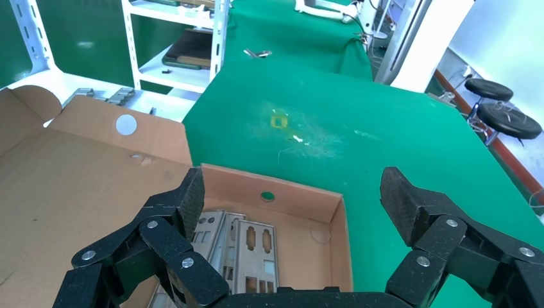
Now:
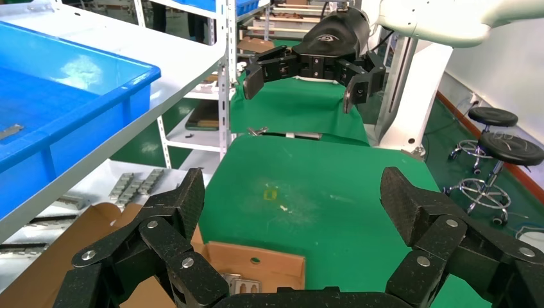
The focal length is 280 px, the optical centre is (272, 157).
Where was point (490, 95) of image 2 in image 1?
[485, 70]
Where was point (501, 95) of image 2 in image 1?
[498, 70]
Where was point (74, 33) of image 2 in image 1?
out of view
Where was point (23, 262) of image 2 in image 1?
out of view
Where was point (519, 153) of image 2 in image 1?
[518, 125]
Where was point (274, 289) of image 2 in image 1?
[294, 237]
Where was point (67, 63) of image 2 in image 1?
out of view
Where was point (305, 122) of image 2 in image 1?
[306, 64]
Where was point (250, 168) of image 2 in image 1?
[252, 90]
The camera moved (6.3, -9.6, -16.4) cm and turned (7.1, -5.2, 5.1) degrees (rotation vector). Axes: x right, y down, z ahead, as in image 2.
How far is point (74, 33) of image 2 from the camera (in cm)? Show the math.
In image 1: out of view, so can't triangulate
Depth by eye ≈ 60.8 cm
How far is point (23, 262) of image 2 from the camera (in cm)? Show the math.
In image 1: out of view, so can't triangulate
Depth by eye ≈ 59.8 cm
